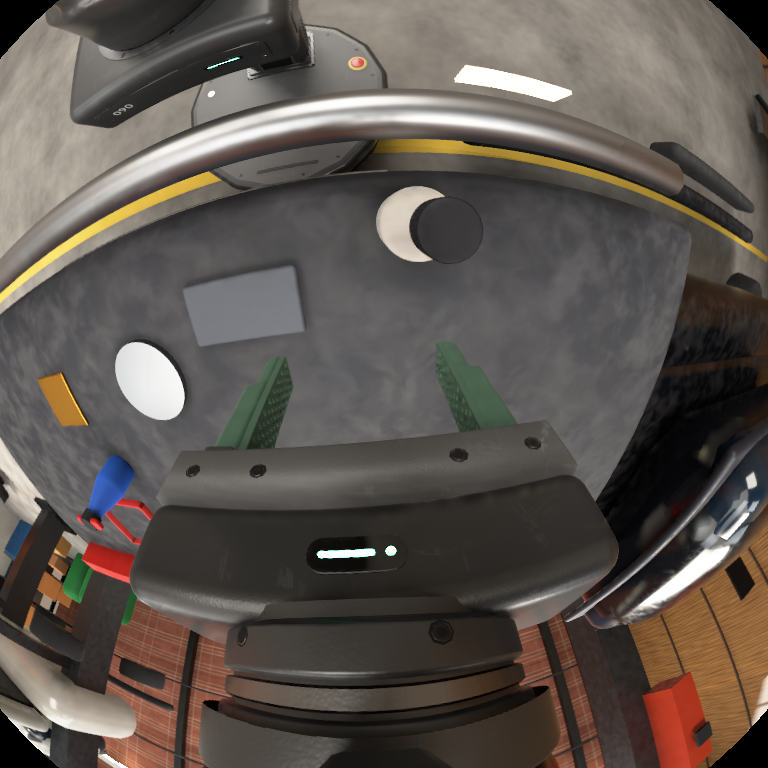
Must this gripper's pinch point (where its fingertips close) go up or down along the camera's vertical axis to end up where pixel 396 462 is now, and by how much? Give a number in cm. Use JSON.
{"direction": "down", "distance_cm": 2.9}

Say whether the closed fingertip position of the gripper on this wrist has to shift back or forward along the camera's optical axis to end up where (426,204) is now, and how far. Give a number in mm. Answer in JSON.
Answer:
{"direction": "back", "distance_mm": 51}

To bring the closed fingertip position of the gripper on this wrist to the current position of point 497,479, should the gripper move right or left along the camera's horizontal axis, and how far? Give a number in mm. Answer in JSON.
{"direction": "right", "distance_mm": 38}

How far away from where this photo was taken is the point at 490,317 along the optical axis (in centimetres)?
26.3

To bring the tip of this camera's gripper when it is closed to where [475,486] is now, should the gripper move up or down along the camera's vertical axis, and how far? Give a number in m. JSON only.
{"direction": "down", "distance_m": 0.033}

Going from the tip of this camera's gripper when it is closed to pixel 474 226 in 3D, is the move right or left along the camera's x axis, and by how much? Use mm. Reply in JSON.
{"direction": "right", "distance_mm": 50}

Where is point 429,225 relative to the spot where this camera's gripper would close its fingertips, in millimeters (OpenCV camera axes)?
(31, -55, -51)

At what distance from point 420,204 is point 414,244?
0.02 meters

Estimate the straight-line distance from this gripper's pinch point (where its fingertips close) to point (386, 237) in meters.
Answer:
0.08

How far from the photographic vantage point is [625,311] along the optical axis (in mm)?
264

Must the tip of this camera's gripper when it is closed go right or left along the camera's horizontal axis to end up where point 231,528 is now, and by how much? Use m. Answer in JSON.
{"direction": "left", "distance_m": 0.021}

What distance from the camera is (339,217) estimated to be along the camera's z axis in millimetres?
209

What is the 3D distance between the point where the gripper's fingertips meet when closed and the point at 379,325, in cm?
10.6

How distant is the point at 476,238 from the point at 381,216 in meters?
0.08

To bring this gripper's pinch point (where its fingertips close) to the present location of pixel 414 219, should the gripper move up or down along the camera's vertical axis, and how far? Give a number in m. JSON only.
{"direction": "up", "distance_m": 0.061}

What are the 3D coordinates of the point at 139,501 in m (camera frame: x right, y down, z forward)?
(-0.432, 0.208, 0.385)

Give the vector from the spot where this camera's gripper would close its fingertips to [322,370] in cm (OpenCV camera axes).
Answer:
(-4.6, -0.2, 11.7)

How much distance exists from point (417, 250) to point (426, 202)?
0.125 feet

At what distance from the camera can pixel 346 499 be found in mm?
62

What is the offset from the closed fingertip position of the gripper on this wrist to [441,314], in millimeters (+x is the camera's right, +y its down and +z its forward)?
(62, -51, 96)
